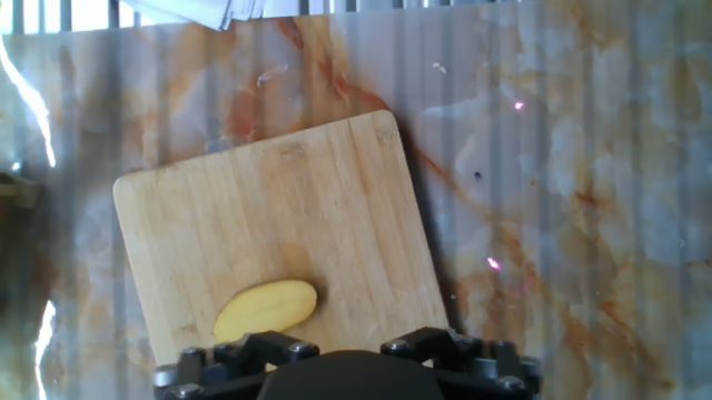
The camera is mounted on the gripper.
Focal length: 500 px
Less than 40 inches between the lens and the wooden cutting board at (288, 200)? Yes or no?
yes
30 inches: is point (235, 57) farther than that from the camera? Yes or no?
no
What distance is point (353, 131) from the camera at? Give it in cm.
Somewhere near 40.7 centimeters.
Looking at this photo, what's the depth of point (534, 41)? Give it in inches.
16.9 inches from the camera.
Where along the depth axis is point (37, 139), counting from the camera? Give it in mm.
The camera is 419 millimeters from point (37, 139).
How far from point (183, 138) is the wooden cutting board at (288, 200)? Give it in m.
~0.105 meters
